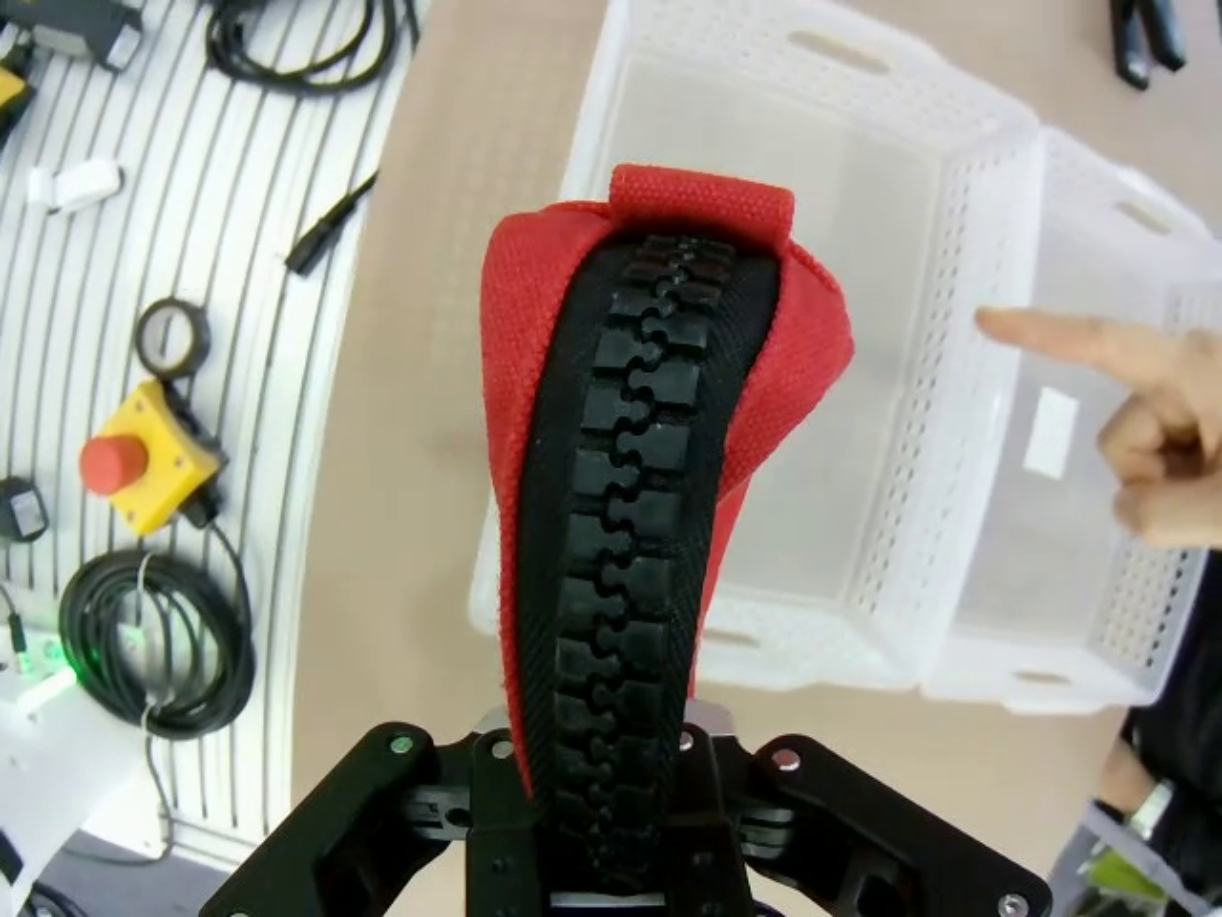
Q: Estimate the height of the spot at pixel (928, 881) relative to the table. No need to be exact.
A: 0.28 meters
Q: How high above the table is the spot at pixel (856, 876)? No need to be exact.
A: 0.27 meters
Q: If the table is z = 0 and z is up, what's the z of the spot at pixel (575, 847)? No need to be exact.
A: 0.27 meters
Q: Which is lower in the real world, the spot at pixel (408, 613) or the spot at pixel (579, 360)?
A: the spot at pixel (408, 613)
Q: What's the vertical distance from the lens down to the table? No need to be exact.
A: 0.34 meters
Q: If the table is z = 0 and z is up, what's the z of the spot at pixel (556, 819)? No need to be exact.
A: 0.27 meters
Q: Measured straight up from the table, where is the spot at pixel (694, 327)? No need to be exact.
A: 0.26 meters
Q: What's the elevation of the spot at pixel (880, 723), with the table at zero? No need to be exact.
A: 0.00 meters
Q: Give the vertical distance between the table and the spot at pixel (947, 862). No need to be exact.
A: 0.28 meters
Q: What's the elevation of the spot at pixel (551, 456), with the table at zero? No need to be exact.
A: 0.26 meters
